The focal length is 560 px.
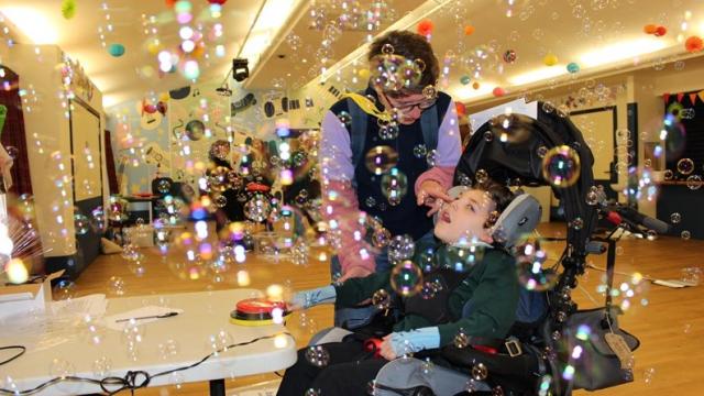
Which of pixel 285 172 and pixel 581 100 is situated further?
pixel 285 172

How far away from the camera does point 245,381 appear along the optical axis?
8.82 ft

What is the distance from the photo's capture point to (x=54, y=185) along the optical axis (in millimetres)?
5398

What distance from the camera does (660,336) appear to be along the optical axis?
3.31 m

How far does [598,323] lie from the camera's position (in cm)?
138

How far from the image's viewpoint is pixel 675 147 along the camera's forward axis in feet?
25.7

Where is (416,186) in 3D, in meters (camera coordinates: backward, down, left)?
(-1.85, -0.04, -0.21)

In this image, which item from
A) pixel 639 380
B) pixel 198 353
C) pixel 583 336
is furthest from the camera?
pixel 639 380

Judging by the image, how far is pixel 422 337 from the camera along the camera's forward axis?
1.32 metres

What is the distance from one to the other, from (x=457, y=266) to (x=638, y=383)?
158 centimetres

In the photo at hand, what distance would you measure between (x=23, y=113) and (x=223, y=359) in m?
5.14

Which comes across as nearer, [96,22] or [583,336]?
[583,336]

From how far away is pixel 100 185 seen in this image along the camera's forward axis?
793 centimetres

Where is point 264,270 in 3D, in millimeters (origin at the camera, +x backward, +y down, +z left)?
(-5867, 749, 910)

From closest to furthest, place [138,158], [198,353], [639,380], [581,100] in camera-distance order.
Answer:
1. [198,353]
2. [639,380]
3. [581,100]
4. [138,158]

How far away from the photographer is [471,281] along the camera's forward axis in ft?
5.12

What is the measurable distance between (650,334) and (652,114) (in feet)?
21.5

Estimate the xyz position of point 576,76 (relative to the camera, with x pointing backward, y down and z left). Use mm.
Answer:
(-8328, -1795, -3321)

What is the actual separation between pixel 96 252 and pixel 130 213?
4317mm

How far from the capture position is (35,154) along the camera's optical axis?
17.5ft

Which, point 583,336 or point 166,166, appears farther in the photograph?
point 166,166

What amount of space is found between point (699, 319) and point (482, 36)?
4713mm

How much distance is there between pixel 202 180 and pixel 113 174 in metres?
6.10
